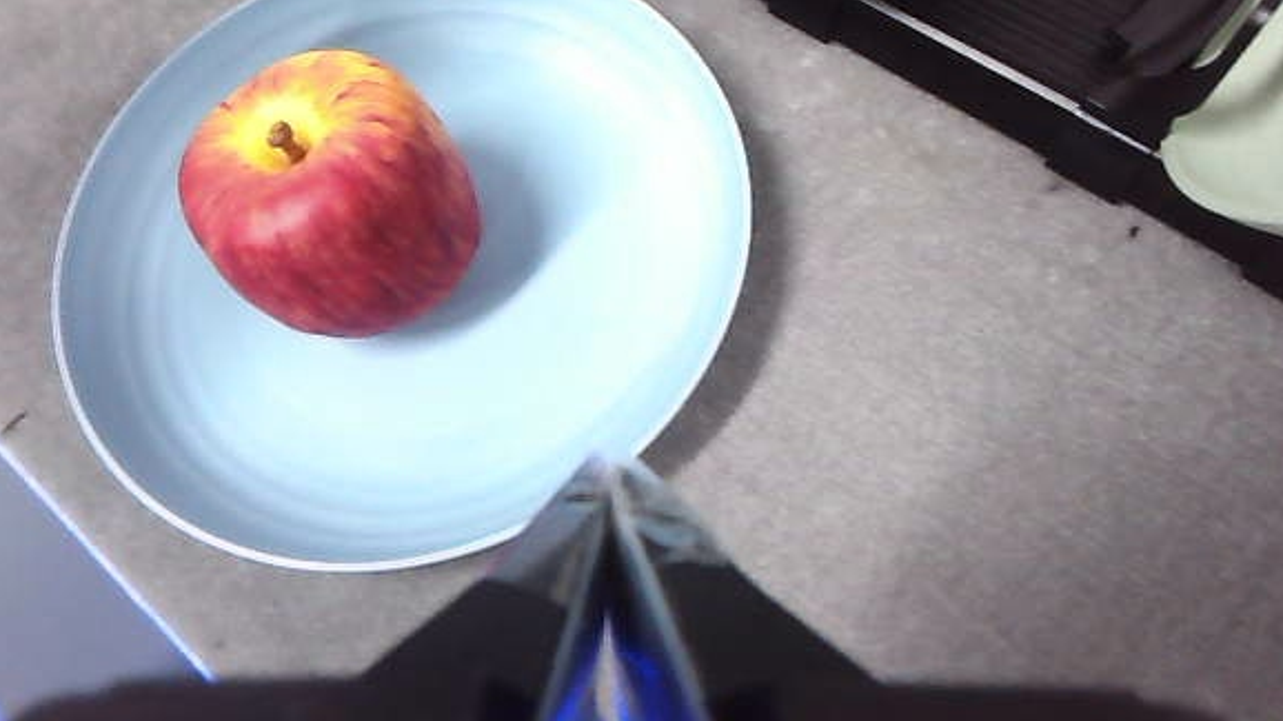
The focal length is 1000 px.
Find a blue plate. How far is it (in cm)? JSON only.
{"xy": [407, 447], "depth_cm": 27.7}
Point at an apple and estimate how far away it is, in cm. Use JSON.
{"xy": [322, 180], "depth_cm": 23.9}
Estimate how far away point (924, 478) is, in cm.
26.4
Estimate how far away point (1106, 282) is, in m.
0.28
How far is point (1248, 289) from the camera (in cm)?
27.7
